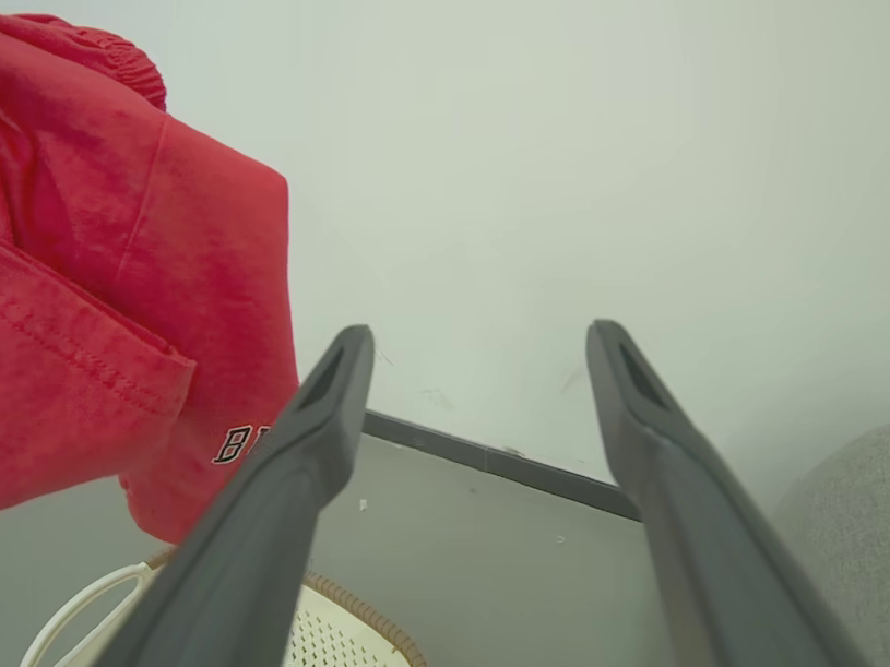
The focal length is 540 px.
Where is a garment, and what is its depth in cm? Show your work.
Position in the image: (80, 226)
Edge pixels: (65, 22), (90, 479)
Apparent size = sqrt((90 - 65)^2 + (479 - 22)^2) = 458 px
Real size: about 15.5 cm
Distance from the camera = focal length * real size / apparent size = 540 * 15.5 / 458 = 18.3 cm
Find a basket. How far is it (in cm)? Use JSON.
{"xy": [351, 665], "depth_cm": 45.7}
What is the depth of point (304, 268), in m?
0.671
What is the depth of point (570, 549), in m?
0.633
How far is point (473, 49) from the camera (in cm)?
44.5
